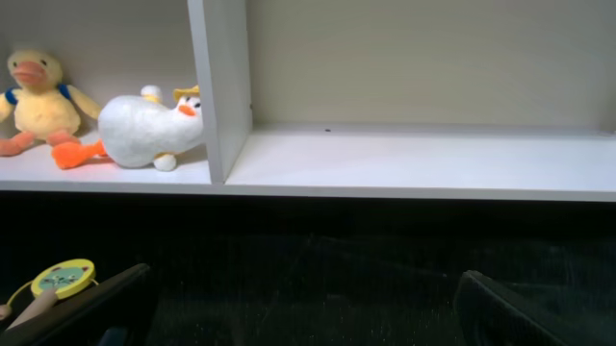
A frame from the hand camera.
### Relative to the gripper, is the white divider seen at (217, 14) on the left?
yes

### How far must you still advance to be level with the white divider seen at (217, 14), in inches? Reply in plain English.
The remaining forward travel before the fingers are even with the white divider seen at (217, 14) is 10.2in.

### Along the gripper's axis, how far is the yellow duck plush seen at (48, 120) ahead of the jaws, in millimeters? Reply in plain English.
The approach depth from the fingertips to the yellow duck plush seen at (48, 120) is about 286mm.

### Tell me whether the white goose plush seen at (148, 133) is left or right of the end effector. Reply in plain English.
Relative to the end effector, the white goose plush seen at (148, 133) falls on the left.

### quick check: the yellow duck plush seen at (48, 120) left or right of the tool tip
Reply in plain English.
The yellow duck plush seen at (48, 120) is positioned to the gripper's left.

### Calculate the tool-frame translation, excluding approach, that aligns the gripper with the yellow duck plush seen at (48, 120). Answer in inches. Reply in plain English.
The sideways and vertical offset from the gripper's axis to the yellow duck plush seen at (48, 120) is 12.5in to the left and 1.8in down.

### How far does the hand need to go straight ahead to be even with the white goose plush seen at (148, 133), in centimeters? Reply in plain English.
Along the tool axis, the white goose plush seen at (148, 133) sits beyond the tool tip by 22.5cm.

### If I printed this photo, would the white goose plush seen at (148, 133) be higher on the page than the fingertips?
Yes.

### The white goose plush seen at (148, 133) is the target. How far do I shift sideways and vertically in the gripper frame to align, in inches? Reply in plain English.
The alignment correction needed for the white goose plush seen at (148, 133) in the tool frame is 6.5in to the left and 1.5in down.

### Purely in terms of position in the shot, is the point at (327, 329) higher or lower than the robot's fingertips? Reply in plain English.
The point at (327, 329) is lower in the shot.

